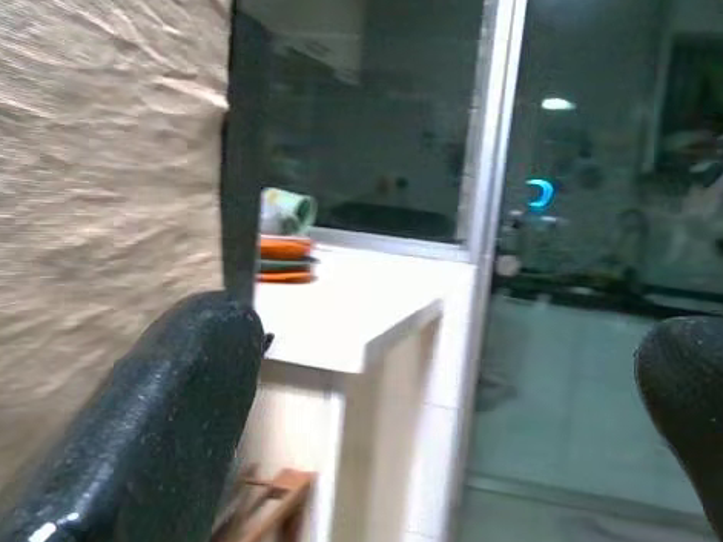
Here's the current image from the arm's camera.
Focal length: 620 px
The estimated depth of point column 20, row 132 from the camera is 12 in.
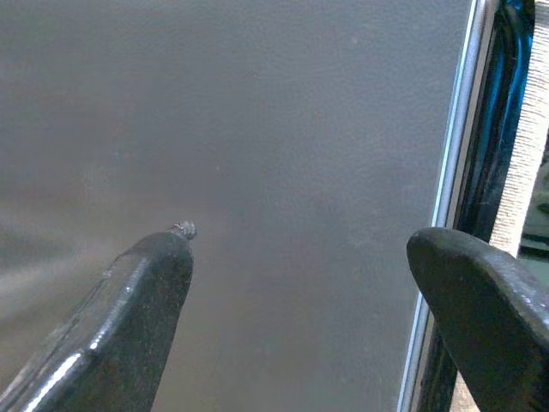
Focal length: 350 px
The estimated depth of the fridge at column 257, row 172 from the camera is 8 in.
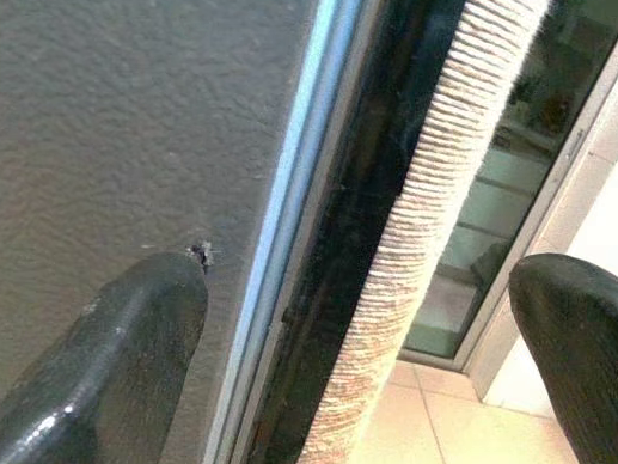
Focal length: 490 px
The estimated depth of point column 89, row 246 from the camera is 4 in.
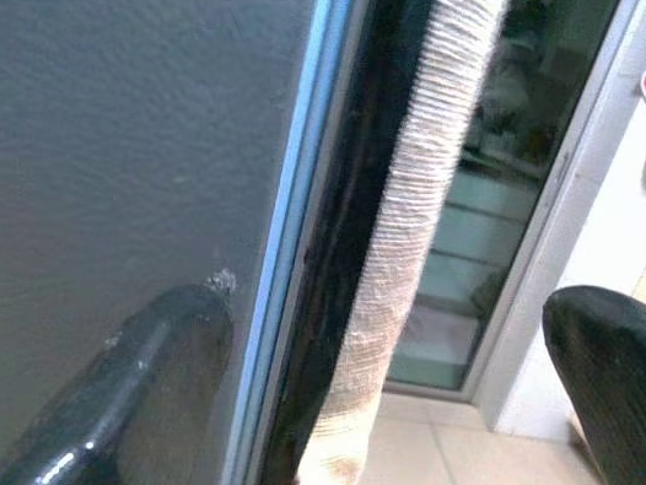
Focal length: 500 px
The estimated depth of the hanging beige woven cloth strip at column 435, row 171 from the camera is 4 in.
